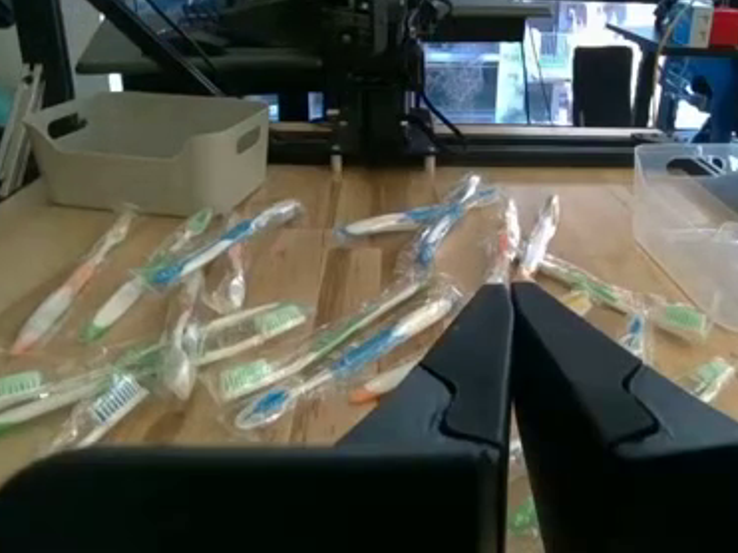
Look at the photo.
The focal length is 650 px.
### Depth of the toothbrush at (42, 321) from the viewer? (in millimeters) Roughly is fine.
408 mm

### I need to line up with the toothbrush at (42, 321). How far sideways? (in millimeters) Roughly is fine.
276 mm left

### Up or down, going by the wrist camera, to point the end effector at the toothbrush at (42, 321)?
down

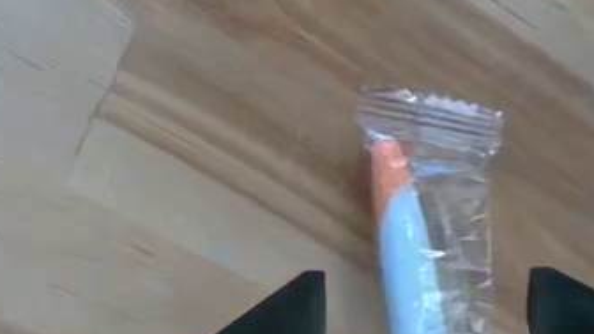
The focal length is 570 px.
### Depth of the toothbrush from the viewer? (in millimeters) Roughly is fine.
128 mm

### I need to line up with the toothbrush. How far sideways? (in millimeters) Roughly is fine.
3 mm left

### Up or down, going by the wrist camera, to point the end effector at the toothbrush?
down

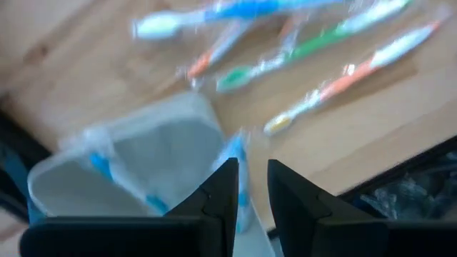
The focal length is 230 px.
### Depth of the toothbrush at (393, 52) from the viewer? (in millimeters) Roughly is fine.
225 mm

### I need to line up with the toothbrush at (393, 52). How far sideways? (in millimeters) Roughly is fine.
150 mm right

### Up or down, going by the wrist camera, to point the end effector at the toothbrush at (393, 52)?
up

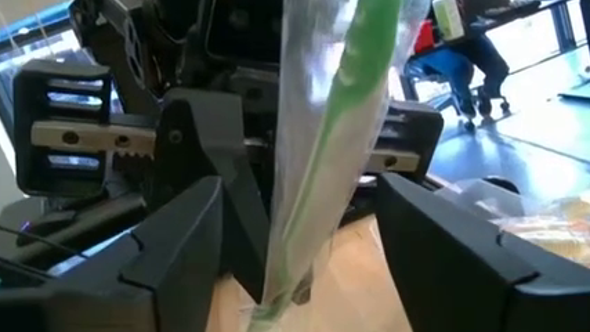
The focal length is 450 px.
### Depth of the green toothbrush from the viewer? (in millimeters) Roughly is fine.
80 mm

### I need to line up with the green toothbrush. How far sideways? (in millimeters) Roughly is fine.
6 mm right

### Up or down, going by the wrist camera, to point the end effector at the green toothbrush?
up

